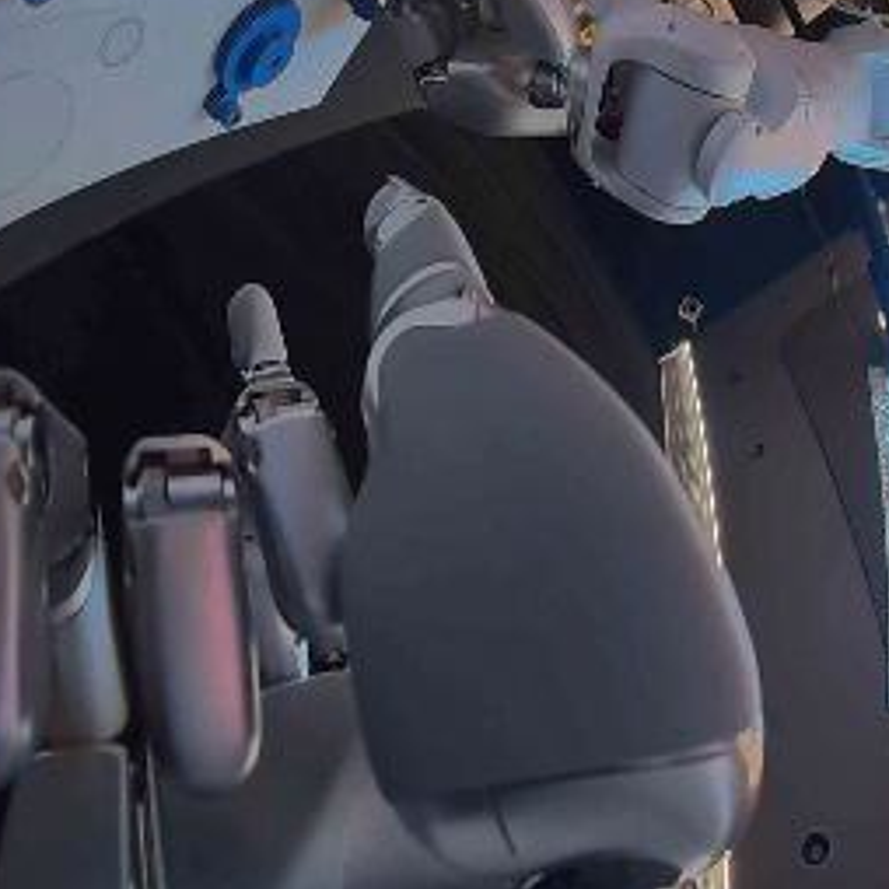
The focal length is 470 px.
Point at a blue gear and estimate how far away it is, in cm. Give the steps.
Position in the image: (257, 50)
Edges: (205, 107), (294, 4)
Size in pixels = √((294 − 205)² + (107 − 4)²) = 136 px
Actual size ≈ 7.6 cm
Distance = focal length × actual size ÷ size in pixels = 470 × 7.6 ÷ 136 = 26.3 cm
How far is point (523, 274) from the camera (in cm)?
178.6
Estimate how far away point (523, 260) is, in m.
1.816
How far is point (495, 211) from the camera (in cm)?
177.1
